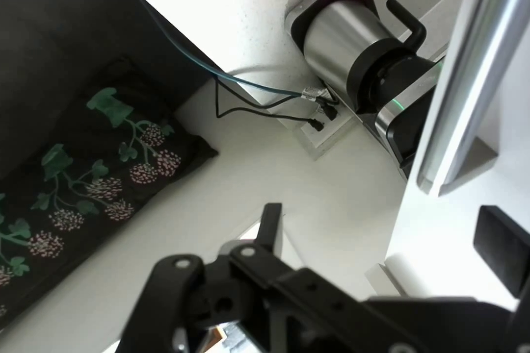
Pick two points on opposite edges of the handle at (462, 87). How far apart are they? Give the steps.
Actual size ≈ 2.0 cm
Opposite edges: (439, 77), (491, 101)
Size in pixels = √((491 - 439)² + (101 - 77)²) = 57 px
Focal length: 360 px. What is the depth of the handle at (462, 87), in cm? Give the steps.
Depth = focal length × actual size / size in pixels = 360 × 2.0 / 57 = 12.6 cm
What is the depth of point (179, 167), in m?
0.981
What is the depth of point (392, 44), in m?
0.586
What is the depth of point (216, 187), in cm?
98.5
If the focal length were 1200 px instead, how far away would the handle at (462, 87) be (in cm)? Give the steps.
Depth = focal length × actual size / size in pixels = 1200 × 2.0 / 57 = 42.1 cm
